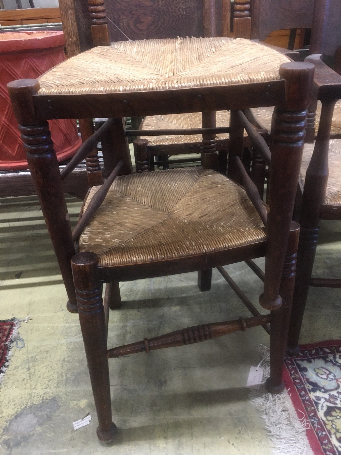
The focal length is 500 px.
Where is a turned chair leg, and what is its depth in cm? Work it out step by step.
Location: (94, 337)
Endpoints: (83, 253), (107, 440)
Apparent size = √((107 − 83)² + (440 − 253)²) = 189 px
True size ≈ 39.3 cm
Distance from the camera = focal length × true size / apparent size = 500 × 39.3 / 189 = 104.0 cm
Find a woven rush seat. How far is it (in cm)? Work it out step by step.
Location: (163, 66)
Endpoints: (40, 77), (285, 57)
Apparent size = √((285 − 40)² + (77 − 57)²) = 246 px
True size ≈ 48.2 cm
Distance from the camera = focal length × true size / apparent size = 500 × 48.2 / 246 = 98.0 cm
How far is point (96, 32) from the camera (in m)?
1.230
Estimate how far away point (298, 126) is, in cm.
87.2
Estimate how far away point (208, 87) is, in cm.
86.5
